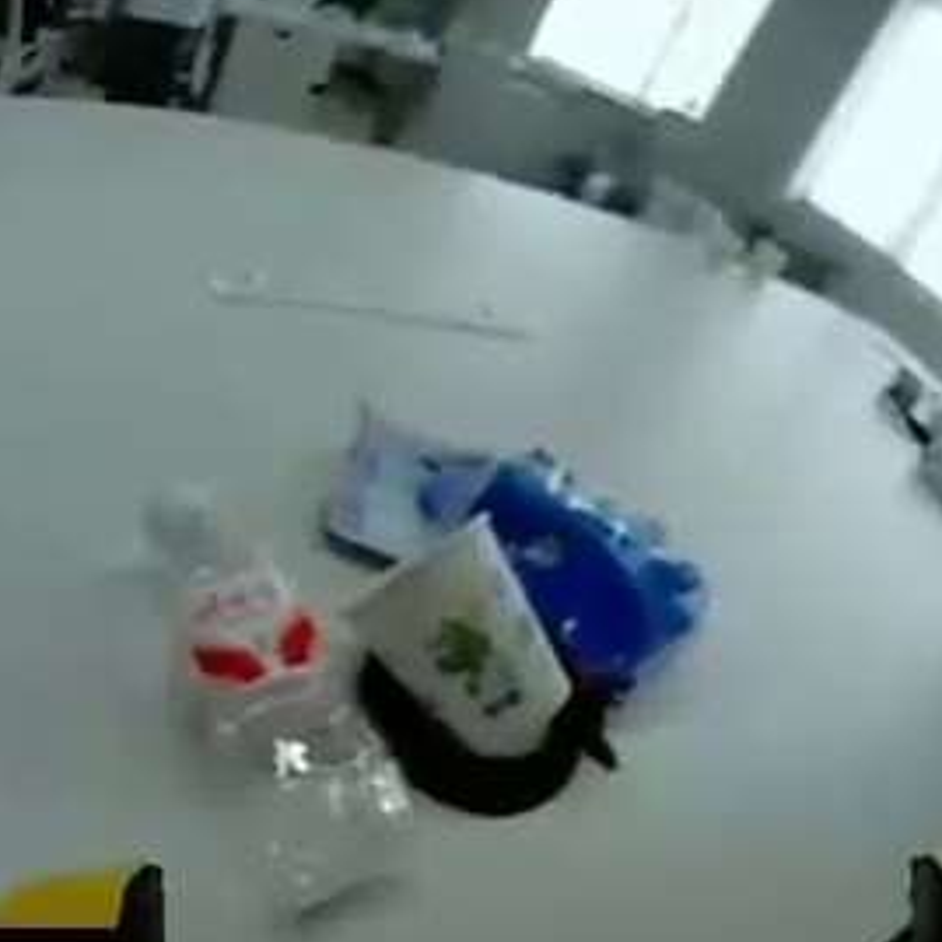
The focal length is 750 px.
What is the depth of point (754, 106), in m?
2.755
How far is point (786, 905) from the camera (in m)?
0.320
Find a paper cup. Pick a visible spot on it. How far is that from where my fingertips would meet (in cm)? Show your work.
Where the fingertips would meet: pixel (500, 842), depth ≈ 12.4 cm
Paper cup: pixel (446, 621), depth ≈ 27.5 cm
Ahead = object depth - fingertip depth = 27.5 - 12.4 = 15.1 cm
Right of the fingertips ≈ -2.3 cm
Down from the fingertips ≈ -2.6 cm
Total distance = √(ahead² + right² + down²) = √(15.1² + (-2.3)² + (-2.6)²) = 15.5 cm
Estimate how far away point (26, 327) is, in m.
0.392
